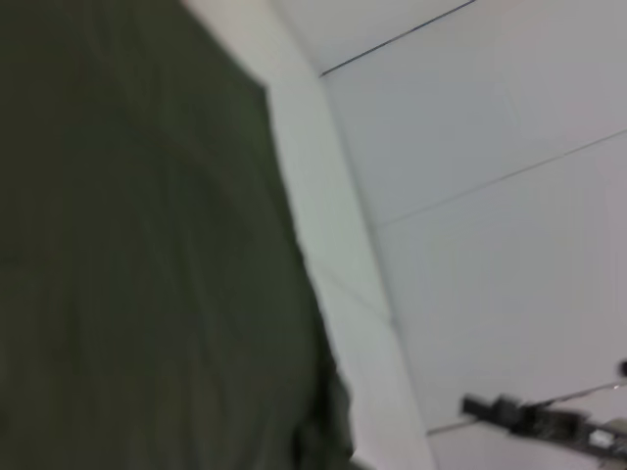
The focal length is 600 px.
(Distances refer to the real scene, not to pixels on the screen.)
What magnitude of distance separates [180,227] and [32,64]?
0.153 meters

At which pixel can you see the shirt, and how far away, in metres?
[148,275], 0.399 metres

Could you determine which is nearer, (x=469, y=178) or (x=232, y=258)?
(x=232, y=258)

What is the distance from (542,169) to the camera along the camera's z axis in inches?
40.87

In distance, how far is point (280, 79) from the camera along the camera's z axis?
945 mm

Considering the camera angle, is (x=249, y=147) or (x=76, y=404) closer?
(x=76, y=404)

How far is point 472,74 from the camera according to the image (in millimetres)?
1157

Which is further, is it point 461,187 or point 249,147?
point 461,187

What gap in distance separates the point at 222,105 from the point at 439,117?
2.048 feet

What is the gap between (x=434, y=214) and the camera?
3.596 ft

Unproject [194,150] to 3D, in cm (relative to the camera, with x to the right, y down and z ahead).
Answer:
(-10.1, -8.0, 53.9)

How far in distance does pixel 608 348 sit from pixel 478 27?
65.3cm

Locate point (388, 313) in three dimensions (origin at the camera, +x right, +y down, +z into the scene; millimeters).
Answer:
(142, 131, 1040)

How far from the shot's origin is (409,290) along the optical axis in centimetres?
106.7

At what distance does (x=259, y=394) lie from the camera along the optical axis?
47.8cm

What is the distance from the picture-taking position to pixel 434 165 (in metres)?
1.129

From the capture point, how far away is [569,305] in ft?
3.097

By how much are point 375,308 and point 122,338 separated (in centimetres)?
65.1
